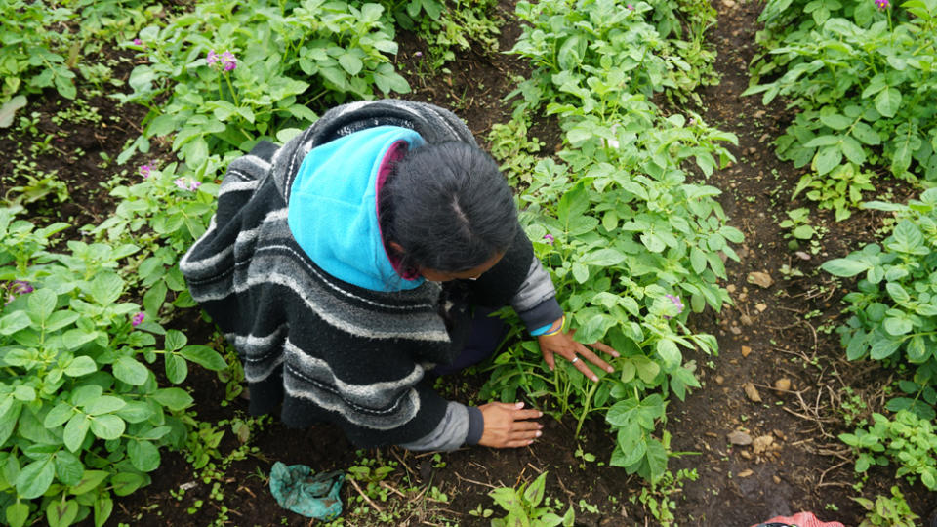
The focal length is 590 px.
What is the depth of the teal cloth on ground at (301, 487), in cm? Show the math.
Edge pixels: (268, 486), (341, 499)
Actual size ≈ 25.5 cm
Size in pixels = √((341 - 268)² + (499 - 486)²) = 74 px
Depth = focal length · actual size / size in pixels = 590 · 25.5 / 74 = 203.3 cm
